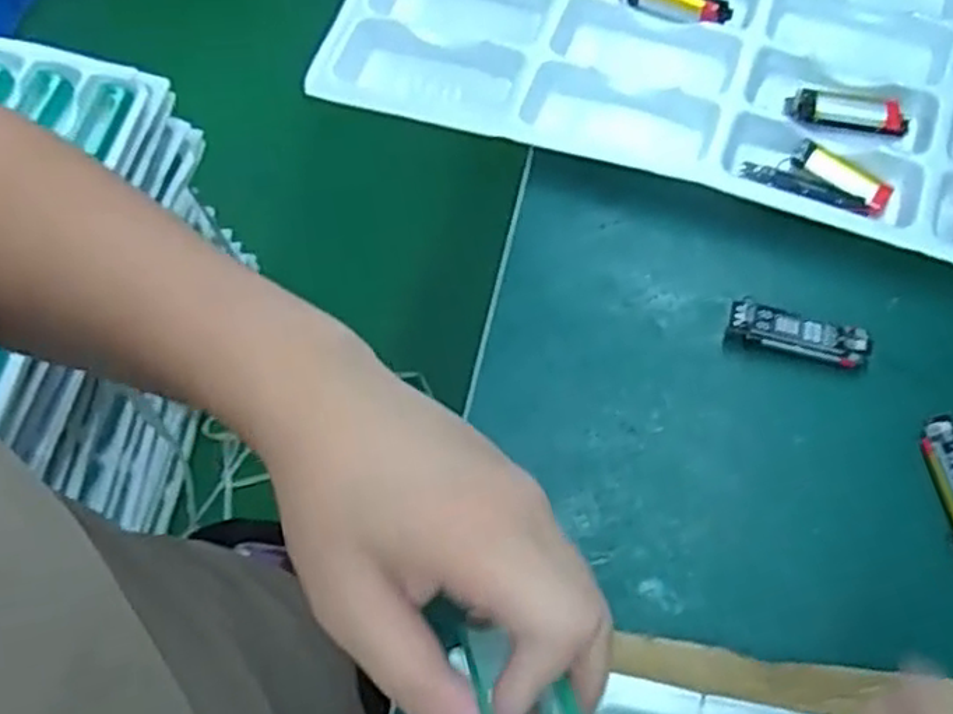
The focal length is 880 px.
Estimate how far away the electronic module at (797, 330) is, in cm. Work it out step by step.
Endpoints: (727, 319), (869, 354)
Real size: about 7.2 cm
Size in pixels = sqrt((869 - 727)^2 + (354 - 319)^2) = 146 px
Distance from the camera = focal length * real size / size in pixels = 880 * 7.2 / 146 = 43.4 cm
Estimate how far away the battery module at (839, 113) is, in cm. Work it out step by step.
Endpoints: (785, 104), (909, 120)
Real size: about 6.9 cm
Size in pixels = sqrt((909 - 785)^2 + (120 - 104)^2) = 125 px
Distance from the camera = focal length * real size / size in pixels = 880 * 6.9 / 125 = 48.6 cm
